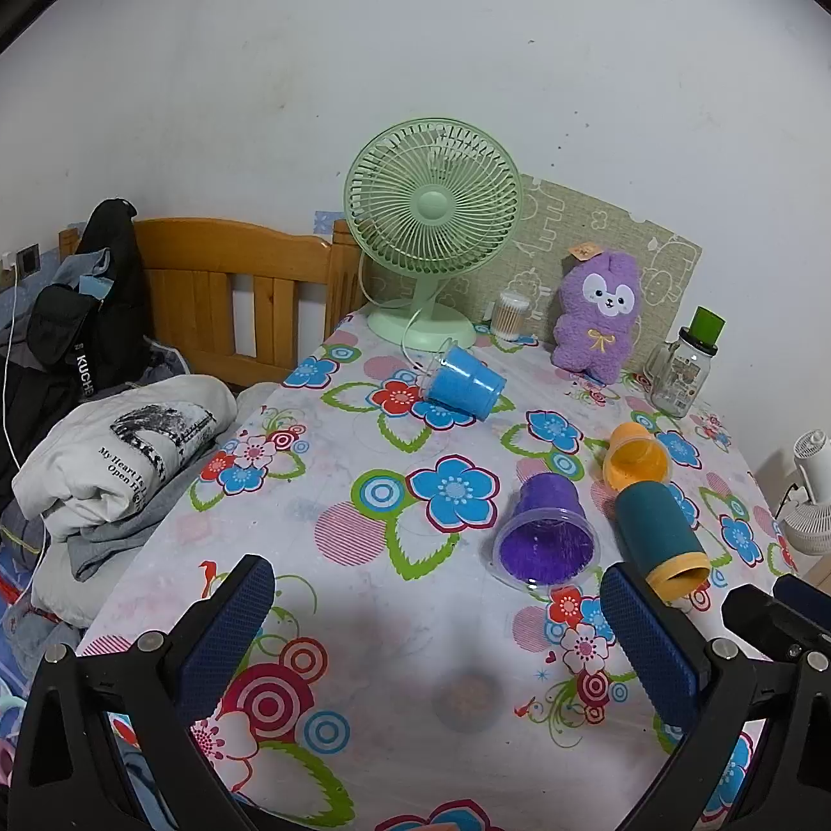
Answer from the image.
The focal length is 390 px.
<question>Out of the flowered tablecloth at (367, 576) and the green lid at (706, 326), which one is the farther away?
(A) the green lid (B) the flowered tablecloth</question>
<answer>(A)</answer>
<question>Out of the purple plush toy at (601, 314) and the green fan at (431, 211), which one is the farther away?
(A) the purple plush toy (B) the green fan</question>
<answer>(A)</answer>
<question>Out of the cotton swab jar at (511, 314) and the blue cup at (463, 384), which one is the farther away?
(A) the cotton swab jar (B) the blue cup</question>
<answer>(A)</answer>
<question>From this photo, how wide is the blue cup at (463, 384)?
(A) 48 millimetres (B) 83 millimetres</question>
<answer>(B)</answer>
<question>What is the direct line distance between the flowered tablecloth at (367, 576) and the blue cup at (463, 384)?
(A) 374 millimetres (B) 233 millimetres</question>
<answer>(B)</answer>
